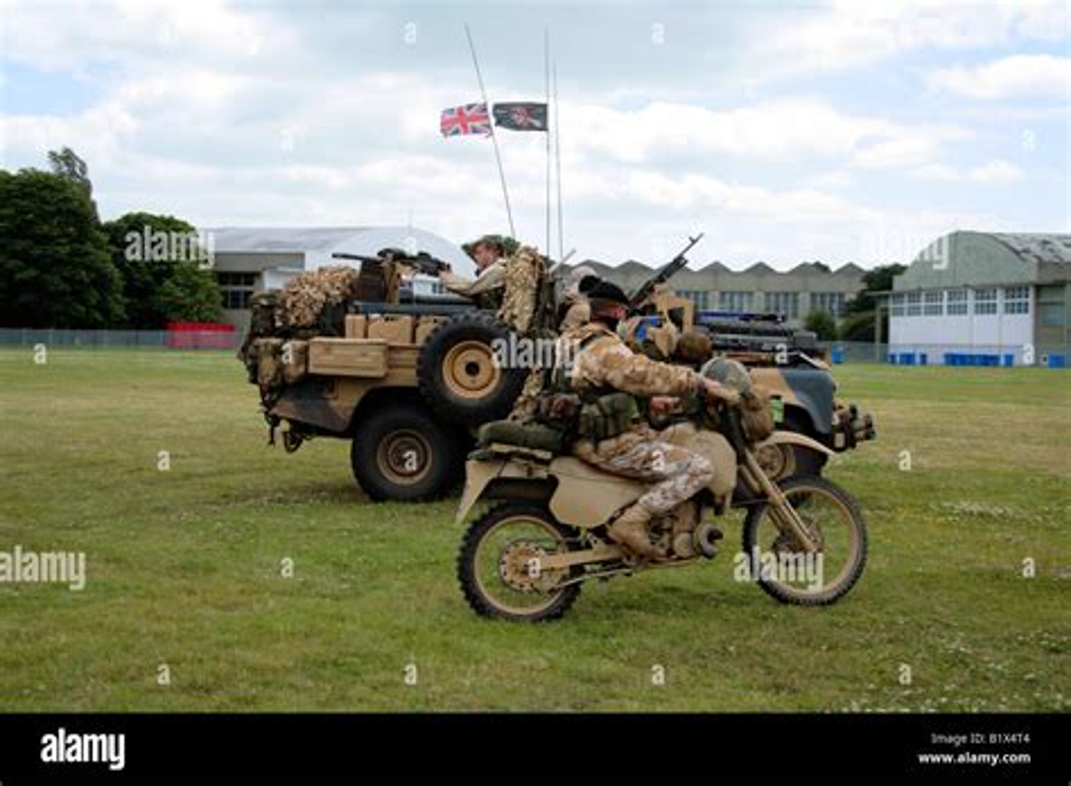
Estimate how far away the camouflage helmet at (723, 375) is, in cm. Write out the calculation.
Endpoints: (702, 364), (752, 388)
Physical span ≈ 32.7 cm
Span in the image = √((752 - 702)² + (388 - 364)²) = 55 px
Focal length ≈ 1470 px
Distance from the camera = focal length × physical span / span in the image = 1470 × 32.7 / 55 = 874.0 cm
